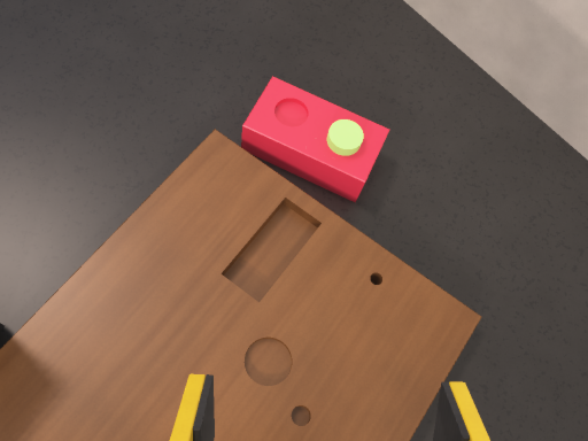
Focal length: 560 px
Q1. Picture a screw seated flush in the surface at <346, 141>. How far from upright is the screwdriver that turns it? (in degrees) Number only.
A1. 0

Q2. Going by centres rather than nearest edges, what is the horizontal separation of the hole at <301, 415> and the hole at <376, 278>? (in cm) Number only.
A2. 7

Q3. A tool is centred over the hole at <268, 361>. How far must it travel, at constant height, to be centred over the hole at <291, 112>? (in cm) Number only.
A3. 13

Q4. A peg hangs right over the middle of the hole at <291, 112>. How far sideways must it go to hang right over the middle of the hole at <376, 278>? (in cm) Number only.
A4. 10

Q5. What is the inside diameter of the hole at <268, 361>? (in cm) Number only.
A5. 2

